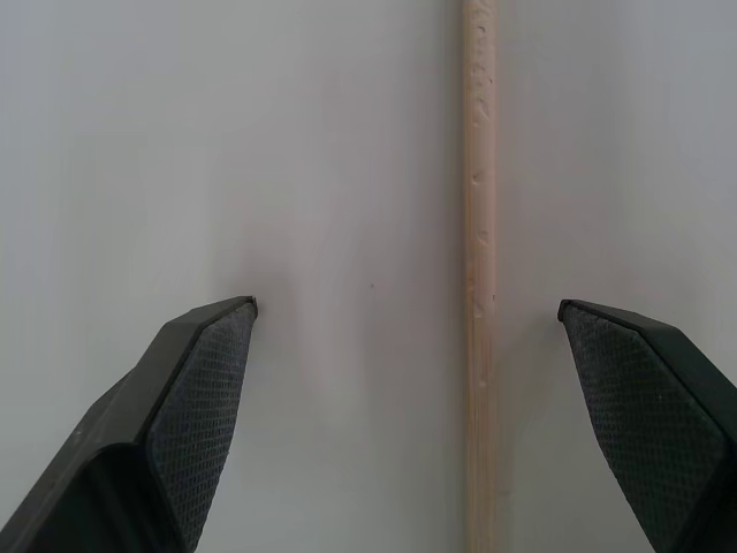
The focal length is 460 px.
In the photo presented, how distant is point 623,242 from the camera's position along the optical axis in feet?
0.329

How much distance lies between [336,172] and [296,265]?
2.3 centimetres

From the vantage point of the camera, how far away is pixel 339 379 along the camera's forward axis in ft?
0.344

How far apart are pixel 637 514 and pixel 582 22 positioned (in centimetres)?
9.7

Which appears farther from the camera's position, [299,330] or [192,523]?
[299,330]

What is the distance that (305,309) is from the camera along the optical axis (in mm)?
105

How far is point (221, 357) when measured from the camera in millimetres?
81

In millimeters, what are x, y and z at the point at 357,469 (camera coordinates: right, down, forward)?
(-3, 45, 105)

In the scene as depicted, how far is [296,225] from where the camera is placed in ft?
0.342

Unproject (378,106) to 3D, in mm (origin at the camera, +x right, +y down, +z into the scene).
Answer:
(2, -39, 102)

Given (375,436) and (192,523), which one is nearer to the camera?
(192,523)

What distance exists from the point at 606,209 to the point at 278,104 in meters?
0.077

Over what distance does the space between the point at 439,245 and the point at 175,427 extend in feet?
0.212

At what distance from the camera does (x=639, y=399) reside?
72 mm

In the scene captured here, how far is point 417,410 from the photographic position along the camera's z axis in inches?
4.12

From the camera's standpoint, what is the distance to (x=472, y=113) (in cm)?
9.7

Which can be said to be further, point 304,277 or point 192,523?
point 304,277

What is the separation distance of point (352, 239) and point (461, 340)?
1.32 inches

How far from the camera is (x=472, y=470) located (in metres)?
0.102

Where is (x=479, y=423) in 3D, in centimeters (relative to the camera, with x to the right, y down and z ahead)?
(2.5, 3.3, 10.1)

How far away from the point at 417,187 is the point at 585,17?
0.051 m
